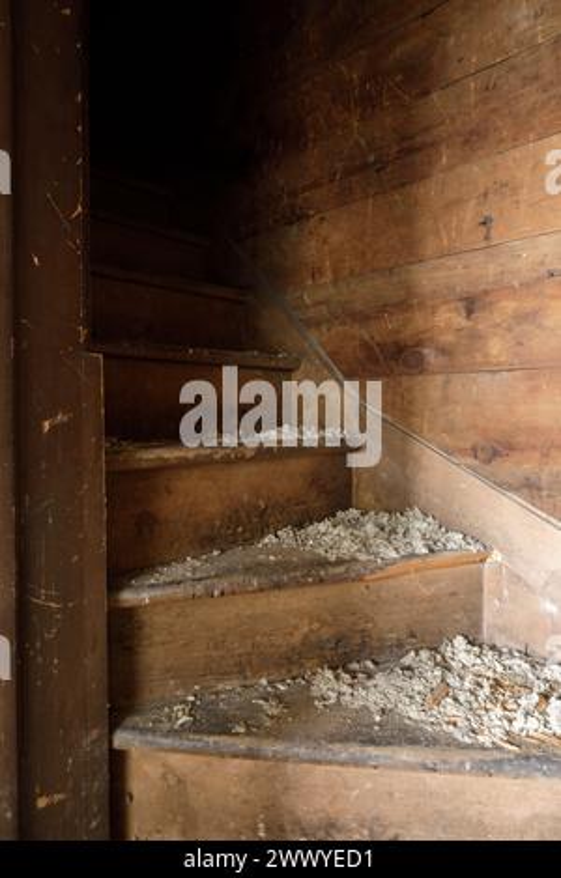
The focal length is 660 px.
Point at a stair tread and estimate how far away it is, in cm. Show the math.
Location: (268, 574)
Edge pixels: (111, 585), (485, 555)
Span in pixels = √((485 - 111)² + (585 - 555)²) = 375 px
Physical span ≈ 72.6 cm
Distance from the camera = focal length × physical span / span in pixels = 660 × 72.6 / 375 = 127.8 cm
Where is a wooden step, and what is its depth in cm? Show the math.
Location: (279, 617)
Edge pixels: (111, 639), (481, 587)
Span in pixels = √((481 - 111)² + (639 - 587)²) = 374 px
Physical span ≈ 72.4 cm
Distance from the camera = focal length × physical span / span in pixels = 660 × 72.4 / 374 = 127.8 cm
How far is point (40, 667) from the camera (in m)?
1.06
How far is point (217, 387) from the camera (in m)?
1.71
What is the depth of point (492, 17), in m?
1.41
